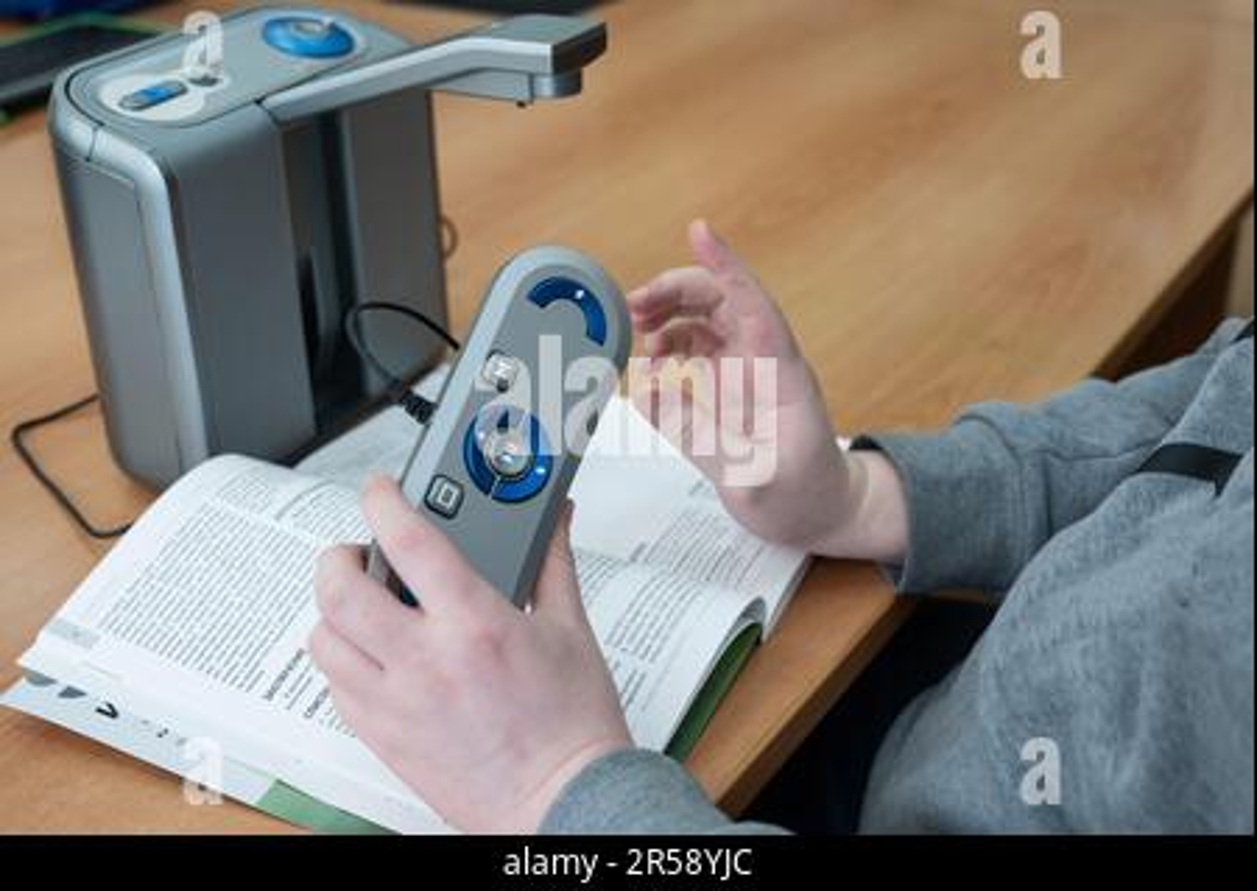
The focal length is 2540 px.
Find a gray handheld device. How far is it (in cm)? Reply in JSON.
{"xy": [518, 417], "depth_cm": 122.5}
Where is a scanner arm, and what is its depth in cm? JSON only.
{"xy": [465, 68], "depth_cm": 136.5}
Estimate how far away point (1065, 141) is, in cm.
197.6
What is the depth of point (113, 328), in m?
1.42
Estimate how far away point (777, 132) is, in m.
1.97
